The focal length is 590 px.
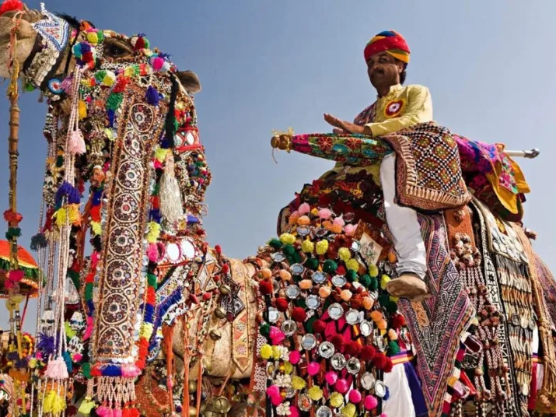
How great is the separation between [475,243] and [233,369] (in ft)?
6.96

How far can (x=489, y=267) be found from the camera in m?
4.27

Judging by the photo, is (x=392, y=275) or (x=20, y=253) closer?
(x=392, y=275)

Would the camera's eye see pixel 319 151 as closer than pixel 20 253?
Yes

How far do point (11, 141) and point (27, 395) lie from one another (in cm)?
135

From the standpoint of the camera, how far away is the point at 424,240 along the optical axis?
158 inches

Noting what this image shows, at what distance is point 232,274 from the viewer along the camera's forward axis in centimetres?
337

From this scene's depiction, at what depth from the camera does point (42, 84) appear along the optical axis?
10.4 ft

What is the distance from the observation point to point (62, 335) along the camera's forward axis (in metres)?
2.73

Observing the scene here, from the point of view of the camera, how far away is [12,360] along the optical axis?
3.19 meters

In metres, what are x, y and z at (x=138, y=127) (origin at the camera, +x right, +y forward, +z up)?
(-0.72, 3.04, 0.42)

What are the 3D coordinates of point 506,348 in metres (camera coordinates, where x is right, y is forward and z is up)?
(1.55, 4.10, -0.95)

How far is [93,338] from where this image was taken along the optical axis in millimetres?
2733

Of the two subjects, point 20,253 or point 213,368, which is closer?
point 213,368

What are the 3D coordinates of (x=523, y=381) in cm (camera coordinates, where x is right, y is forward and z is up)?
(169, 418, -119)

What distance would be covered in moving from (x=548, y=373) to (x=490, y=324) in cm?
80

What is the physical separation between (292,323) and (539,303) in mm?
2290

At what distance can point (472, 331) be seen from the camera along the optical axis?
13.2 ft

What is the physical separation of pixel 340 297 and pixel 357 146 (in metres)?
1.18

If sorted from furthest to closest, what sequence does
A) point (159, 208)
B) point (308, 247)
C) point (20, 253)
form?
point (20, 253) > point (308, 247) > point (159, 208)

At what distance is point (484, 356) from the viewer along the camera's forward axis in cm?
403

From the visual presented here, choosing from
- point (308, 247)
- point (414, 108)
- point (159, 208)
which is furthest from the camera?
point (414, 108)

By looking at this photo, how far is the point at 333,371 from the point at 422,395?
0.68 metres
